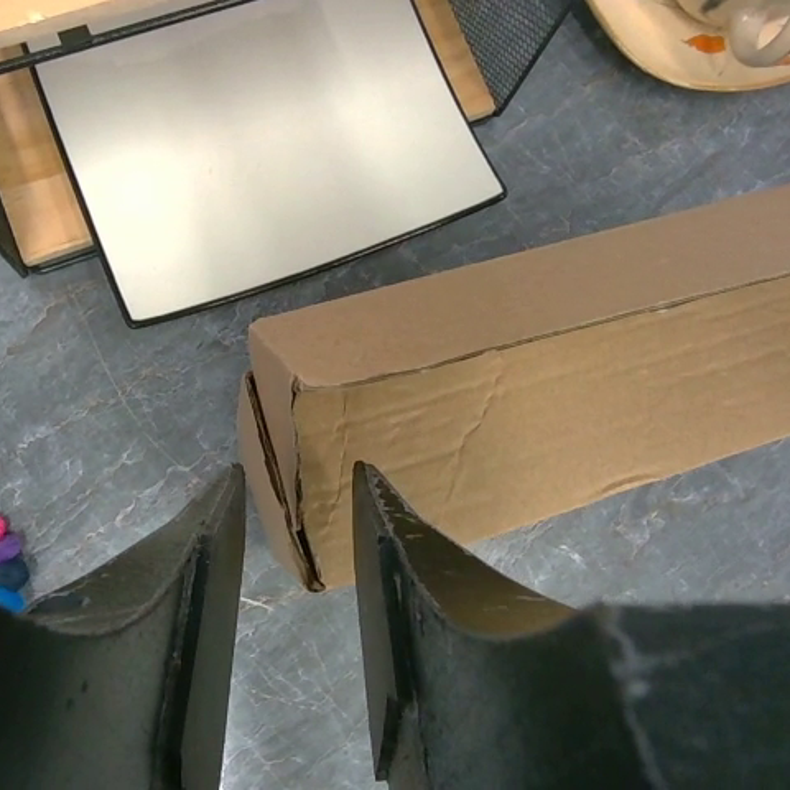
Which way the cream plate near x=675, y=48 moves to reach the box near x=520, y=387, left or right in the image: left.
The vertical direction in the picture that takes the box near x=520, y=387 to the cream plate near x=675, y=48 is up.
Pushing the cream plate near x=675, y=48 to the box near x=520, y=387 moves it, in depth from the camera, closer
